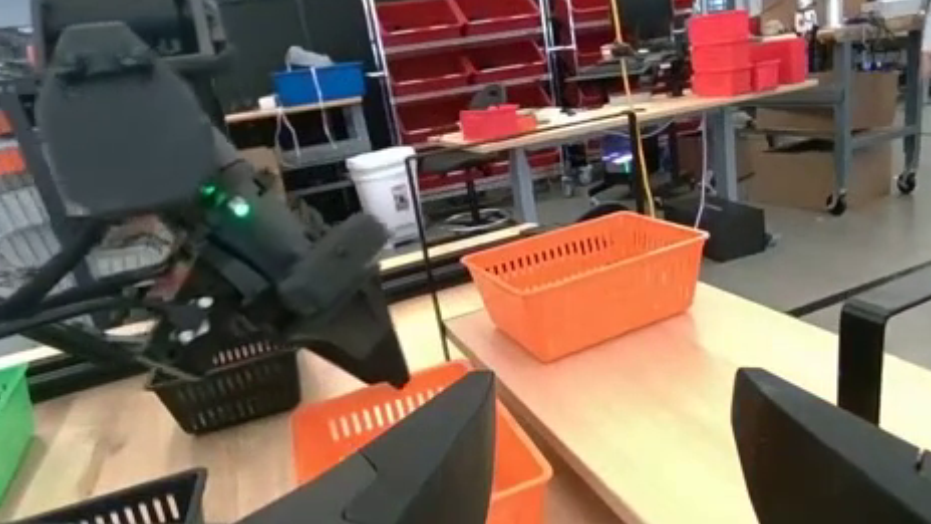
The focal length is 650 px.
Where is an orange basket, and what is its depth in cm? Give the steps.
Position in the image: (590, 280)
Edges: (490, 314), (702, 252)
Apparent size = √((702 - 490)² + (314 - 252)²) = 221 px
Real size ≈ 16.0 cm
Depth = focal length × real size / apparent size = 650 × 16.0 / 221 = 47.1 cm
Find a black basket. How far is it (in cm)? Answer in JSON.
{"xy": [251, 388], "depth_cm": 49.5}
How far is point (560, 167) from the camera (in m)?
4.180
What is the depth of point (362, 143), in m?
3.958
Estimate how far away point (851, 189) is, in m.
3.429
